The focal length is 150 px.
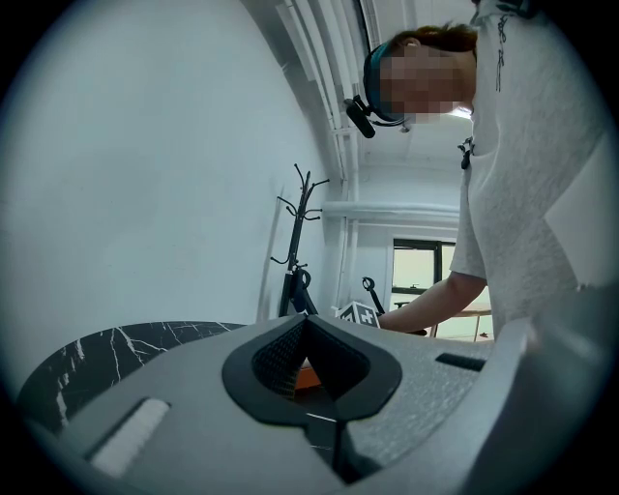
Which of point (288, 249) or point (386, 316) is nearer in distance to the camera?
point (386, 316)

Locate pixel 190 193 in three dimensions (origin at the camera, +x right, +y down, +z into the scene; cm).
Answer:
(-46.0, -19.2, 46.6)

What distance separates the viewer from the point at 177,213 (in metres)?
0.428

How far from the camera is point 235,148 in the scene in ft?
2.100

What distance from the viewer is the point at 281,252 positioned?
3.833ft

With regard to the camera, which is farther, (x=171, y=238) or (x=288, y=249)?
(x=288, y=249)

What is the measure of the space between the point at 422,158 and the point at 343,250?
244.5 centimetres

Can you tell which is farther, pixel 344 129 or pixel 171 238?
pixel 344 129

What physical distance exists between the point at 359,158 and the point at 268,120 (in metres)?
2.154

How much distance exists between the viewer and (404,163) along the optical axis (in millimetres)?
2299

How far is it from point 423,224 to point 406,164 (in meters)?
1.202

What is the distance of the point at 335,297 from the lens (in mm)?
2089

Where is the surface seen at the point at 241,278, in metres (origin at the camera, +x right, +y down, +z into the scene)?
(-0.370, 0.206, 0.765)

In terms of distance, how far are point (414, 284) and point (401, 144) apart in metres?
2.533

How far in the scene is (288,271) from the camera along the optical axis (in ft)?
3.023

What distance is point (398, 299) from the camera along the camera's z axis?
2.144 metres

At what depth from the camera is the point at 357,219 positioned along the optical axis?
2.358 m
